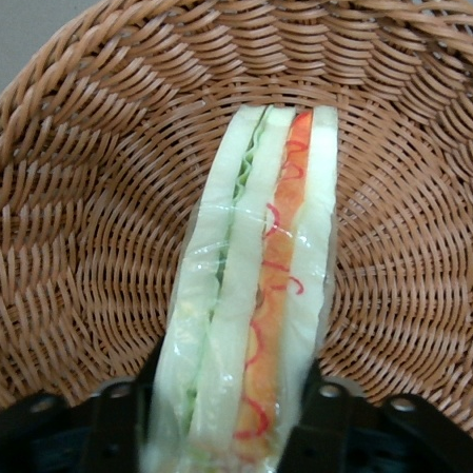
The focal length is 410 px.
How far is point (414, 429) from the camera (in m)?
0.098
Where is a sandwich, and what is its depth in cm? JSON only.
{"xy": [254, 282], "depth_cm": 13.5}
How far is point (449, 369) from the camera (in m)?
0.225
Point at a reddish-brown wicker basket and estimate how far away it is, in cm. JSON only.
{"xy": [55, 232], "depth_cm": 21.0}
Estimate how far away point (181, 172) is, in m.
0.208
